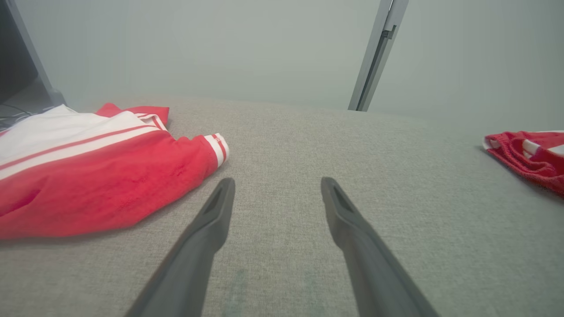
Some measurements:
[request] From this vantage point, how far off is the point at (337, 171) in centimetres? A rough figure will do.
[reply] around 23 centimetres
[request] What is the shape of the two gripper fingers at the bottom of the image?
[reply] Long and tapered, with rounded tips
[request] How far does the camera sit from the metal post located at (374, 57) in centimetres? A rough figure will do.
[reply] around 62 centimetres
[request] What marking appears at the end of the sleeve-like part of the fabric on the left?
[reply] Red and white stripes
[request] From the viewpoint of this shot, is the point at (115, 14) under 30 centimetres away? Reply YES or NO.
[reply] NO
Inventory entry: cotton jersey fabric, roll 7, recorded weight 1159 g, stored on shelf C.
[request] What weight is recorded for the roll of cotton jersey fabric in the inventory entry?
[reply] 1159 g
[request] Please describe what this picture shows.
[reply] The picture shows two gripper fingers above a grey surface, with a red and white garment on the left, another piece of red and white fabric on the right, and a pale wall behind.
